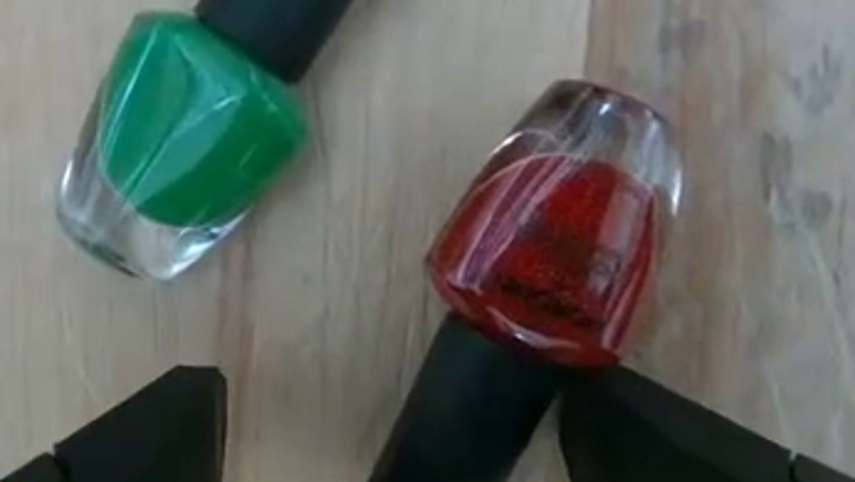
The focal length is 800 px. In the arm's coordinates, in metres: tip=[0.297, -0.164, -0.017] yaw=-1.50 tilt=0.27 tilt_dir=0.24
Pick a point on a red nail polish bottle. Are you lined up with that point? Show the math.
Red nail polish bottle: pixel (525, 325)
Where the gripper would land: (394, 380)
Offset right in the picture ≈ 0.013 m
Offset up in the picture ≈ 0.011 m
Picture right, in the arm's axes = (cos(yaw), sin(yaw)) = (cos(-1.50), sin(-1.50)) = (0.071, -0.997)
Picture up, in the arm's axes = (-sin(yaw), cos(yaw)) = (0.997, 0.071)
Move = offset right · picture right + offset up · picture up = 0.013 · (0.071, -0.997) + 0.011 · (0.997, 0.071) = (0.012, -0.012) m
New position = tip + move = (0.297, -0.164) + (0.012, -0.012) = (0.309, -0.176) m
Distance to move = √(0.012² + (-0.012)²) = 0.017 m
Lined up (within 0.02 m)? 0.017 < 0.02, so yes
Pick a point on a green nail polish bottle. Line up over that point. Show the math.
Green nail polish bottle: pixel (228, 53)
Where the gripper would land: (394, 380)
Offset right in the picture ≈ -0.020 m
Offset up in the picture ≈ 0.042 m
Picture right, in the arm's axes = (cos(yaw), sin(yaw)) = (cos(-1.50), sin(-1.50)) = (0.071, -0.997)
Picture up, in the arm's axes = (-sin(yaw), cos(yaw)) = (0.997, 0.071)
Move = offset right · picture right + offset up · picture up = -0.020 · (0.071, -0.997) + 0.042 · (0.997, 0.071) = (0.040, 0.023) m
New position = tip + move = (0.297, -0.164) + (0.040, 0.023) = (0.337, -0.141) m
Distance to move = √(0.040² + 0.023²) = 0.046 m
Lined up before the move (within 0.02 m)? 0.046 ≥ 0.02, so no
